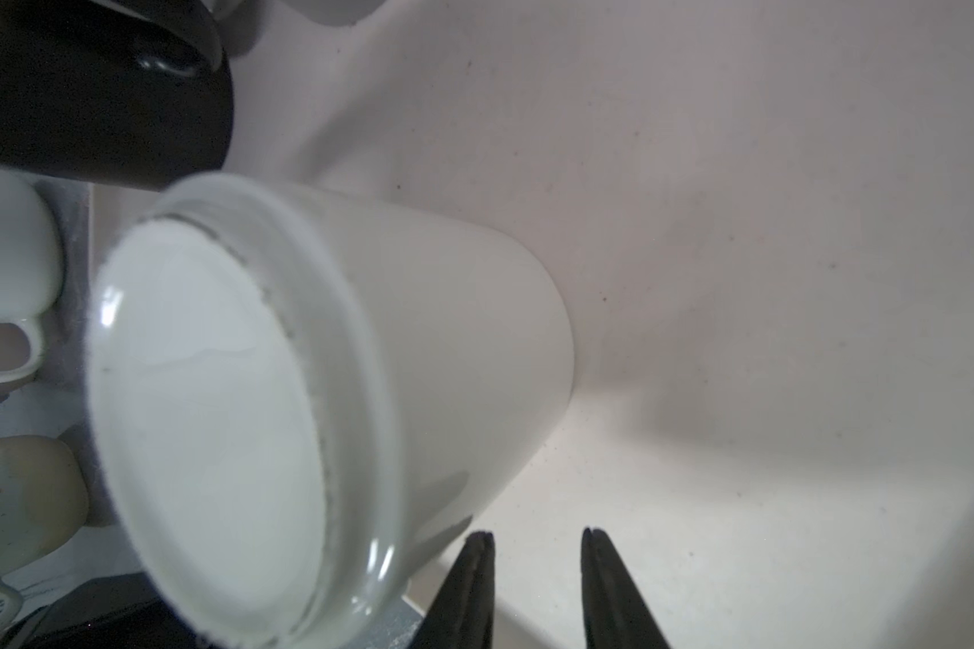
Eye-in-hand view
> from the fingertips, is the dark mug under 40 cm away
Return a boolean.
true
